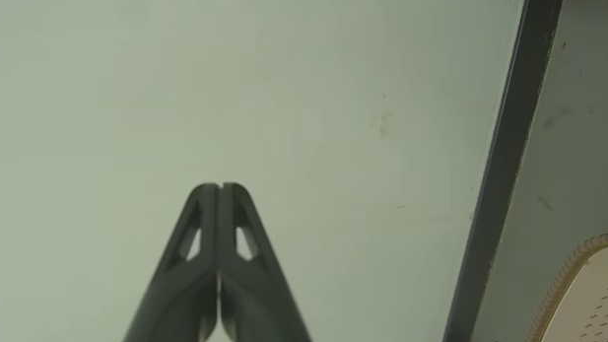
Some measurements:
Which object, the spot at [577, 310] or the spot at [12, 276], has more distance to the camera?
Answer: the spot at [12, 276]
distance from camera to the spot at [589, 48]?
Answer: about 57.7 centimetres
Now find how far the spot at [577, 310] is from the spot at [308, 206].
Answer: about 31.7 centimetres
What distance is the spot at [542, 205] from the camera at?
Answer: about 66.9 centimetres
